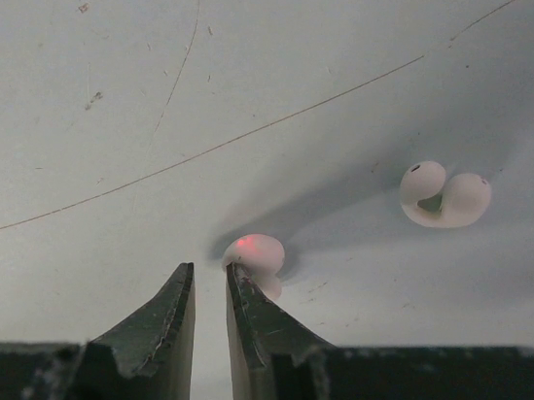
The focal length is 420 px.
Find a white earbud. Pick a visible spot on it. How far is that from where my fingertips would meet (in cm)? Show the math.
Where the fingertips would meet: at (210, 271), depth ≈ 14.9 cm
White earbud: at (467, 191), depth ≈ 13.7 cm
Forward = object depth - fingertip depth = 13.7 - 14.9 = -1.2 cm
Right of the fingertips ≈ 8.5 cm
Down from the fingertips ≈ -2.8 cm
Straight-line distance = sqrt(forward^2 + right^2 + down^2) = sqrt((-1.2)^2 + 8.5^2 + (-2.8)^2) = 9.0 cm
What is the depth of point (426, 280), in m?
0.161
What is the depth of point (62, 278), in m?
0.163
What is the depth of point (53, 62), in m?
0.127
